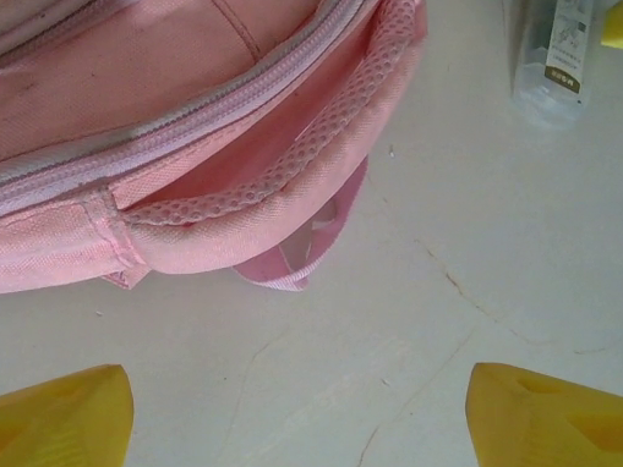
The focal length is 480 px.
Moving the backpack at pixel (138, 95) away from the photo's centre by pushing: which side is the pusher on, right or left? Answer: right
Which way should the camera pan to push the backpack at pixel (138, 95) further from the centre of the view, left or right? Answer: right
